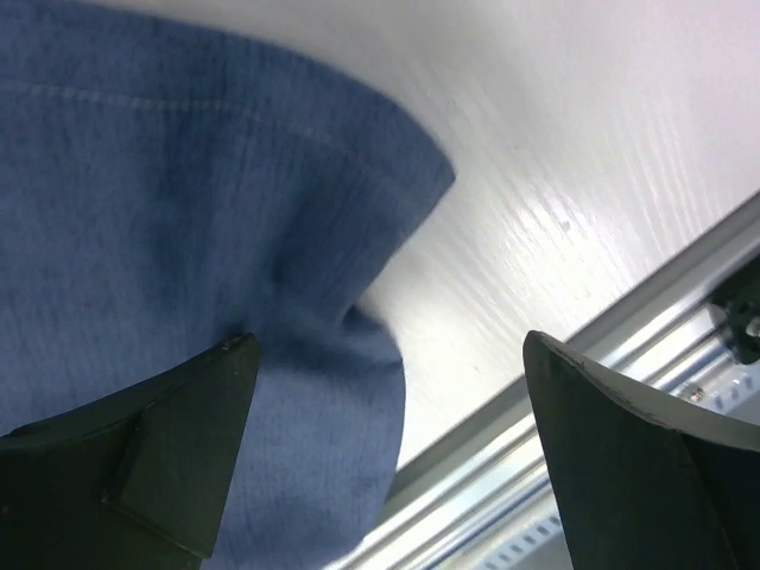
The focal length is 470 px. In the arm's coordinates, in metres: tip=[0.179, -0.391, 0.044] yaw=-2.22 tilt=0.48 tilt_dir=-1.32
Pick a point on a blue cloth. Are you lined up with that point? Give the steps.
Blue cloth: pixel (207, 187)
Where the gripper would land: (364, 299)
Gap right in the picture: about -0.047 m
Gap up in the picture: about 0.050 m
Picture right, in the arm's axes = (cos(yaw), sin(yaw)) = (cos(-2.22), sin(-2.22)) = (-0.605, -0.797)
Picture up, in the arm's axes = (-sin(yaw), cos(yaw)) = (0.797, -0.605)
Move = gap right * picture right + gap up * picture up = -0.047 * (-0.605, -0.797) + 0.050 * (0.797, -0.605) = (0.068, 0.007) m
Goal = tip + move = (0.179, -0.391) + (0.068, 0.007) = (0.247, -0.384) m
Length of the move = sqrt(0.068^2 + 0.007^2) = 0.068 m
Lined up (within 0.02 m)? 0.068 >= 0.02, so no
